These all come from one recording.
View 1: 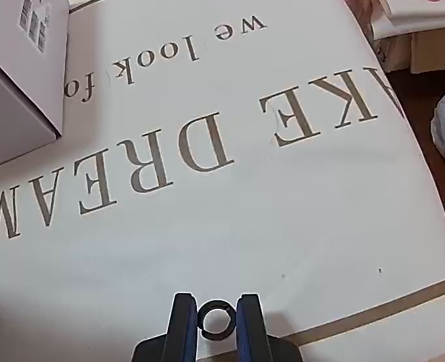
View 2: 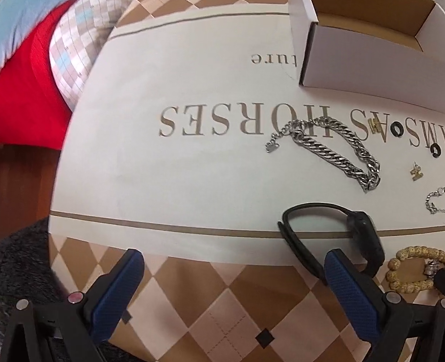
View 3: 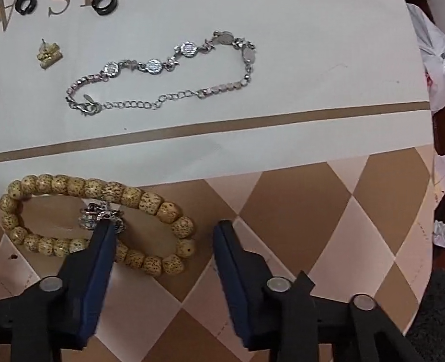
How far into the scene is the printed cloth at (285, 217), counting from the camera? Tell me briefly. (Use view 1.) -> About 15 cm.
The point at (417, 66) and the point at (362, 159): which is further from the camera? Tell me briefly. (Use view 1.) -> The point at (417, 66) is deeper.
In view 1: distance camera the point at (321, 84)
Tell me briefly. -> Maybe 18 cm.
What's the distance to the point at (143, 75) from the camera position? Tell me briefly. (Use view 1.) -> It's roughly 20 cm from the lens.
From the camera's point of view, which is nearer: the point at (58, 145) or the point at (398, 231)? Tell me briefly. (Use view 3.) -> The point at (58, 145).
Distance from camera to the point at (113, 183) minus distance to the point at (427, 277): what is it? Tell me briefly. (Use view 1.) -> Looks like 4 cm.
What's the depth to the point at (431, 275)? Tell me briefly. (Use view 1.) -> Estimated at 13 cm.
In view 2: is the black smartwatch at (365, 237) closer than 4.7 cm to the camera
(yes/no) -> no
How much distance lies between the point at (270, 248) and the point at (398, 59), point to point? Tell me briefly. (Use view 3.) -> 13 cm or so.
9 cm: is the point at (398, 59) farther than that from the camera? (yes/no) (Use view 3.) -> yes
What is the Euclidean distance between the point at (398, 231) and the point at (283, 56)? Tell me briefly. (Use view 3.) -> Straight line: 12 cm.
